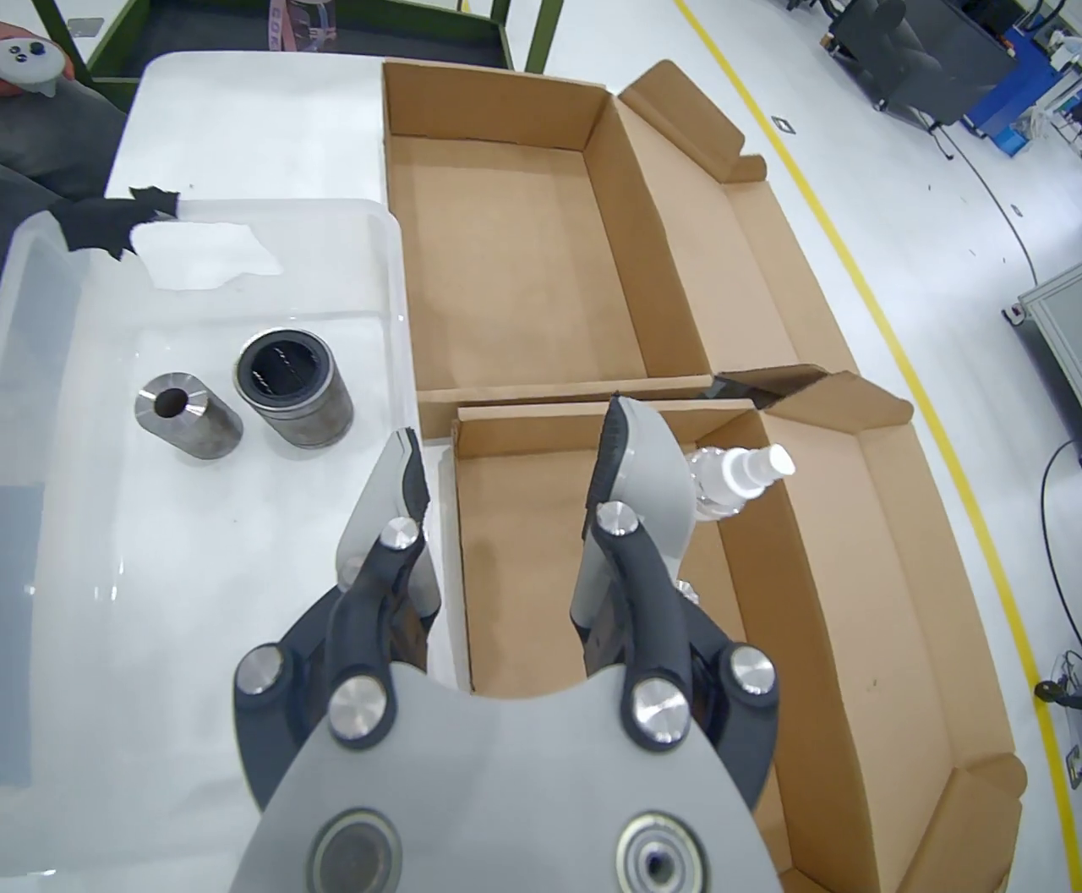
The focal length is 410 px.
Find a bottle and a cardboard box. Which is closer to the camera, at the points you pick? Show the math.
Bottle: pixel (298, 26), depth: about 61.6 cm
Cardboard box: pixel (899, 776), depth: about 23.4 cm
Depths: 23.4 < 61.6
Closer: cardboard box
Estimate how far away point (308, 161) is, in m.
0.358
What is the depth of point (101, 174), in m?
0.432
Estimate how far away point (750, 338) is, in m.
0.353
